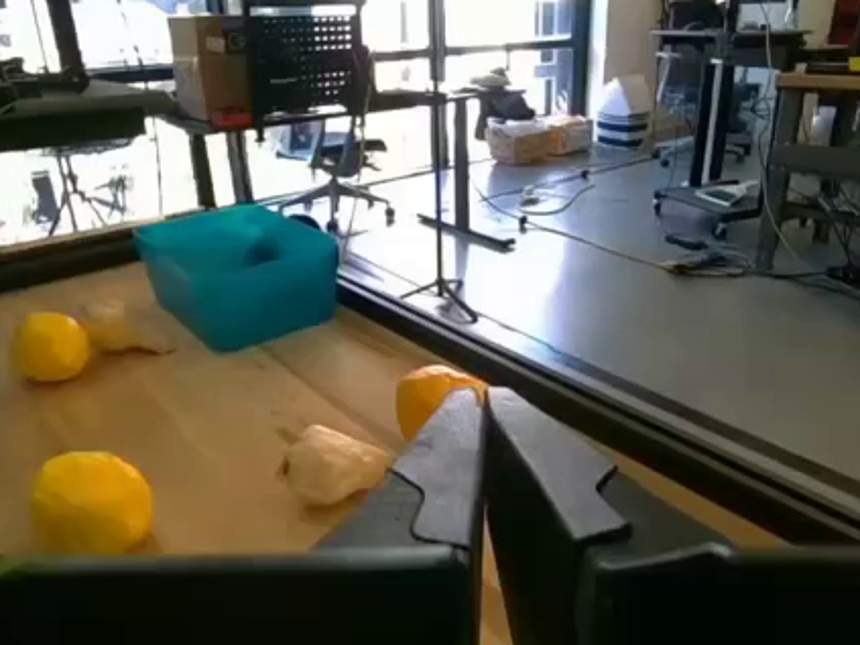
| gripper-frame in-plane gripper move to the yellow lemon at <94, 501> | 16.4cm to the left, then 13.5cm down |
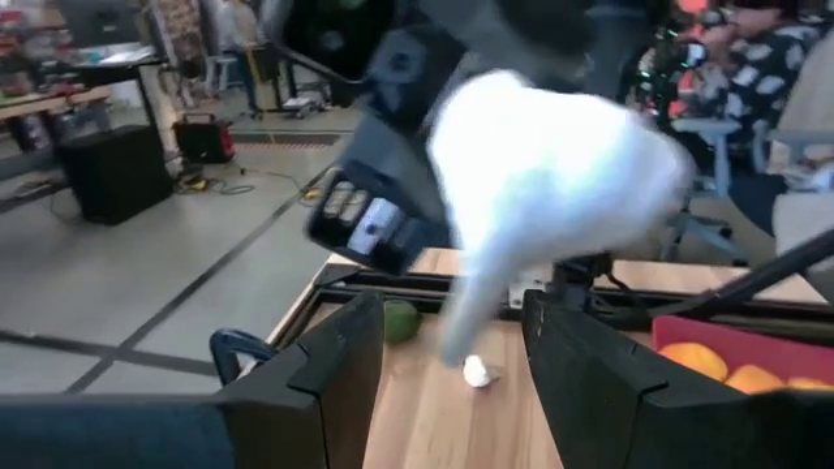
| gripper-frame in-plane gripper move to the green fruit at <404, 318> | 3.1cm to the left, then 22.9cm down |
